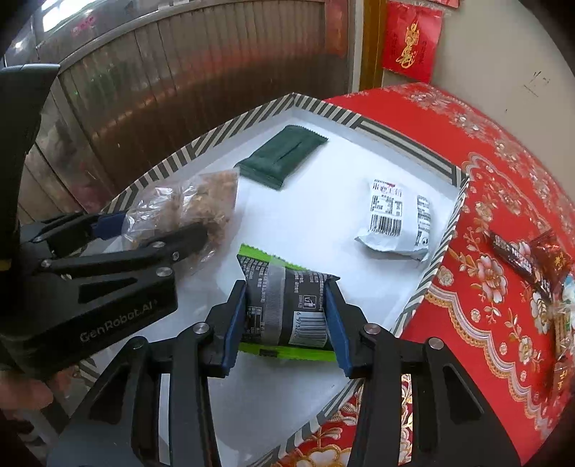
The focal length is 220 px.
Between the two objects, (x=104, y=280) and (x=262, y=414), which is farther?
(x=262, y=414)

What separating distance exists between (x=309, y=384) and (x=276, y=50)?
57.5 cm

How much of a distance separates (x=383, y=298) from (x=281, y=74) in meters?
0.531

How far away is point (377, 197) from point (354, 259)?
5.0 cm

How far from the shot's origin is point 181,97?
34.0cm

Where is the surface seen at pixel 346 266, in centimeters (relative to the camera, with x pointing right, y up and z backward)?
(4.2, -2.1, -14.6)

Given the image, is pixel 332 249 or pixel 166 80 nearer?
pixel 332 249

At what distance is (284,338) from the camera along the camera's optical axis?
102 mm

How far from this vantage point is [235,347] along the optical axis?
0.250 feet

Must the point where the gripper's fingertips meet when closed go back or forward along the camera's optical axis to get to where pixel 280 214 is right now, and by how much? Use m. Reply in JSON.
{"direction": "forward", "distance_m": 0.045}

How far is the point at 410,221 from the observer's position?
0.136 metres

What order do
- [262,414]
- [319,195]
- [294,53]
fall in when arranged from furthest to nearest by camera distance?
[294,53], [319,195], [262,414]

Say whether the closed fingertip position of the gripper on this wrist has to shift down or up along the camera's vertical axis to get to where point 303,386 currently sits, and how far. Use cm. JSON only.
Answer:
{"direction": "down", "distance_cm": 5.1}

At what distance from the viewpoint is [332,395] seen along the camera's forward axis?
10.1cm

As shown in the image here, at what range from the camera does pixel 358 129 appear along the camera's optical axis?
0.208 metres

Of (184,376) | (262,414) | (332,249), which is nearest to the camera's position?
(184,376)

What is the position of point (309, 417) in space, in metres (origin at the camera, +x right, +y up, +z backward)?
(0.014, -0.105, -0.095)

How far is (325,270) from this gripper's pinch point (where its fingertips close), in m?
0.033

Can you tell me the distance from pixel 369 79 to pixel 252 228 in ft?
2.226

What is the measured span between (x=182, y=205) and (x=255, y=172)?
0.263 feet

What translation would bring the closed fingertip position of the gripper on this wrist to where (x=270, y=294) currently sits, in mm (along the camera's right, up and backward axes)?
(-8, 7, 22)

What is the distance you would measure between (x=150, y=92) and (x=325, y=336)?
1.498 ft

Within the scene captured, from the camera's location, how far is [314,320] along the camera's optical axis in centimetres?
10.3

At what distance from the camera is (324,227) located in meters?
0.165

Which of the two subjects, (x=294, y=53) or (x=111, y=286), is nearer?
(x=111, y=286)

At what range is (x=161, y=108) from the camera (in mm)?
329

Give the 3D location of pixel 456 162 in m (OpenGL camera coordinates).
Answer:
(0.220, 0.092, -0.210)
